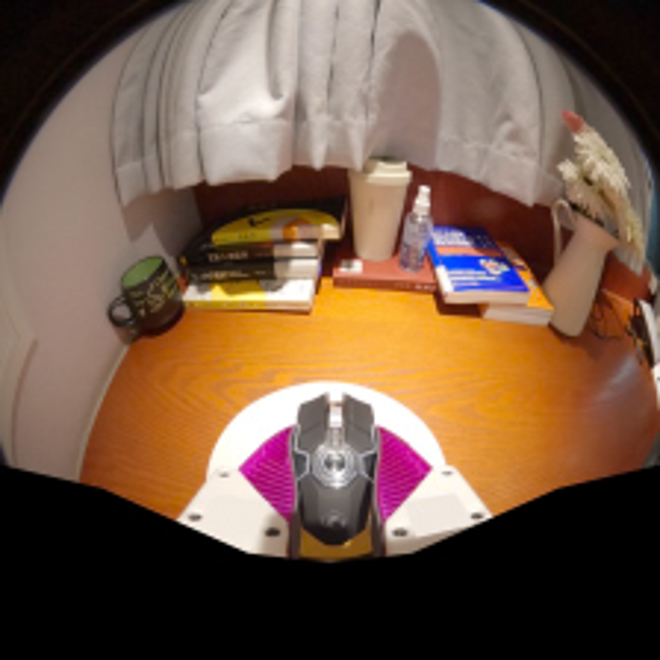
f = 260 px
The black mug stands 10 centimetres high.
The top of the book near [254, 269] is 5 centimetres above the table.
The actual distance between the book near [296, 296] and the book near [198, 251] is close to 19 centimetres.
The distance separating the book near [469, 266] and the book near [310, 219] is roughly 26 centimetres.
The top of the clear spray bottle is 16 centimetres above the table.
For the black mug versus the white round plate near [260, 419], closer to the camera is the white round plate.
